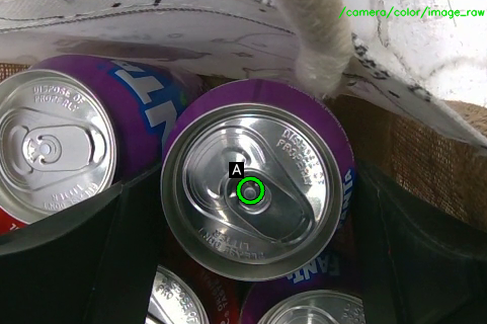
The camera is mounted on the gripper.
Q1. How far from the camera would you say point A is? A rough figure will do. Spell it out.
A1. One hundred ten millimetres.

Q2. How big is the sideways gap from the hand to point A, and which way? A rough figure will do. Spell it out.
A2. Left: one millimetre.

